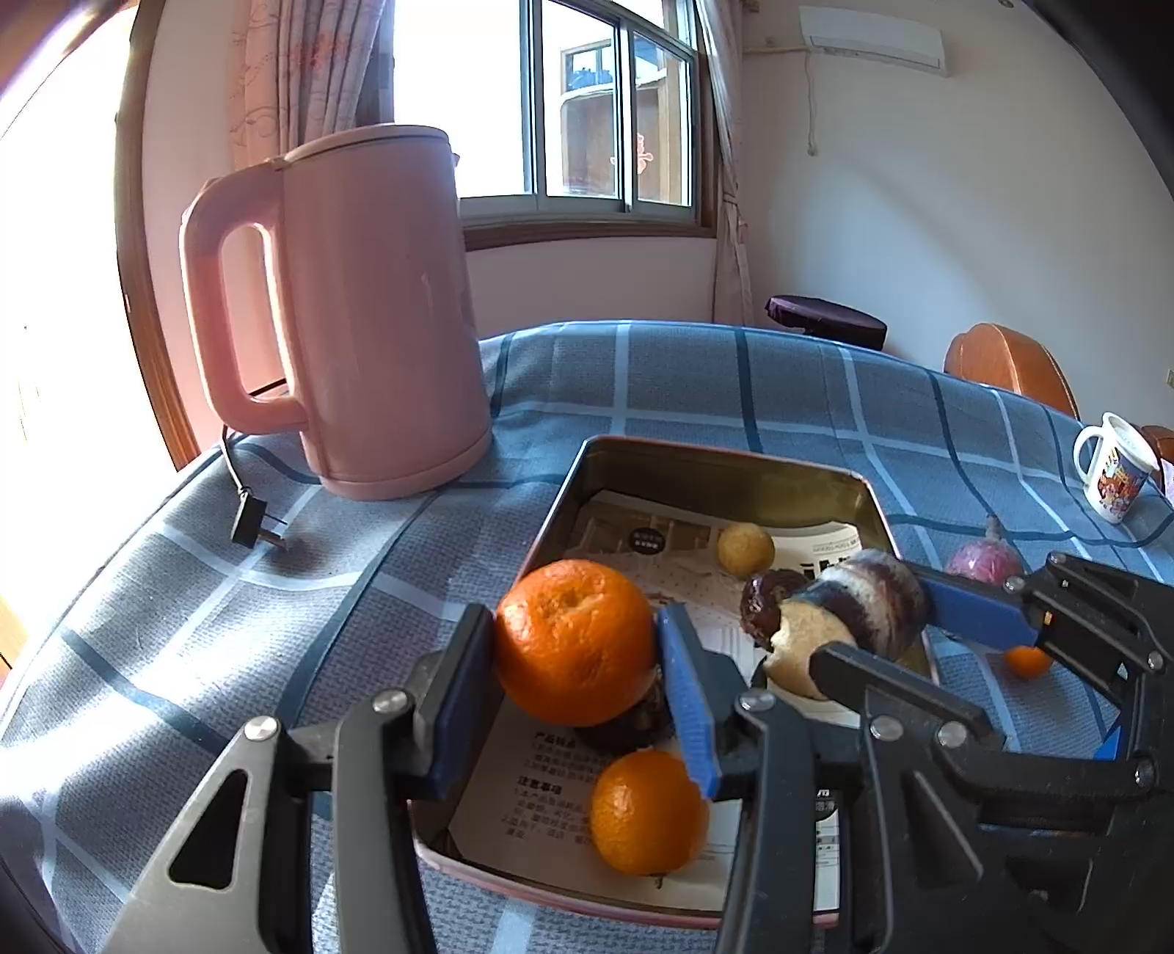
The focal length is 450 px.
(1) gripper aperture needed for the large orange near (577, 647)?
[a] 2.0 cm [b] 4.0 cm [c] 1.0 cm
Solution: b
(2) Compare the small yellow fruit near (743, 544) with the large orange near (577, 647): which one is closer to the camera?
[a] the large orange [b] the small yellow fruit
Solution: a
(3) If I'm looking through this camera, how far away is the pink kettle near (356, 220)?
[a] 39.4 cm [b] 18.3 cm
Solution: b
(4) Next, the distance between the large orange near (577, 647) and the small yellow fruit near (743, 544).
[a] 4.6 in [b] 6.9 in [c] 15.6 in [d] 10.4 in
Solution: a
